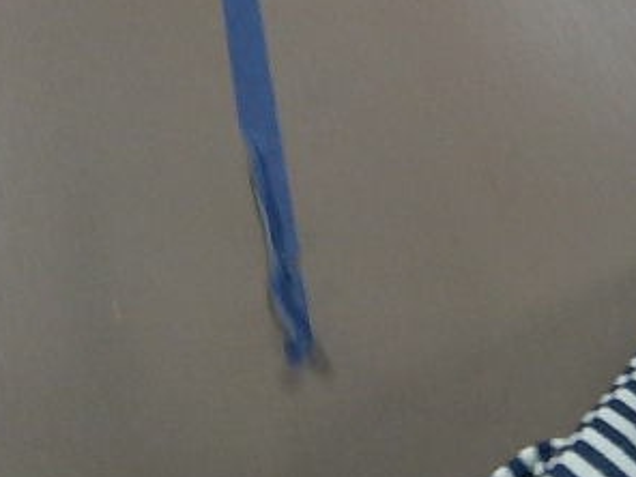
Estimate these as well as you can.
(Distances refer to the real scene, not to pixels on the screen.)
How far is the spot at pixel <454, 366> to the spot at pixel <134, 280>? No need to be exact. 79 millimeters
Calculate the distance from the spot at pixel <297, 304> to the spot at pixel <162, 340>. No need to be exact. 33 millimeters
Give the depth of the spot at pixel <454, 366> relative to the camera. No need to be exact. 215 millimeters
Report the depth value at the spot at pixel <162, 340>. No need to be exact. 234 millimeters
I need the actual distance from the spot at pixel <475, 364> to the spot at pixel <606, 44>, not the on-screen one. No need to be exact. 81 millimeters
what is distance of the spot at pixel <297, 304> to the camera
No need to be exact. 229 millimeters
